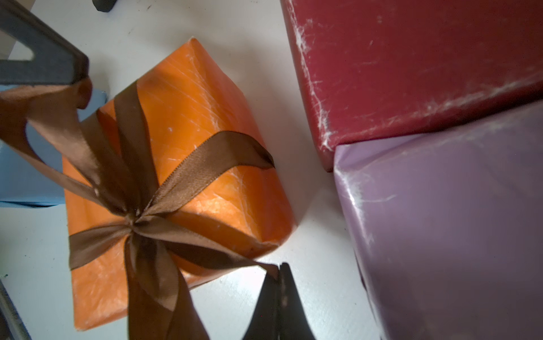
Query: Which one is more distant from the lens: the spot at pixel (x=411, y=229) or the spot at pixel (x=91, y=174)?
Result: spot at pixel (x=91, y=174)
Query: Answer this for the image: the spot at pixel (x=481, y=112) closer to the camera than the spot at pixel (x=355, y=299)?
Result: yes
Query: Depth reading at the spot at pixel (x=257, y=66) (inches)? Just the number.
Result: 7.7
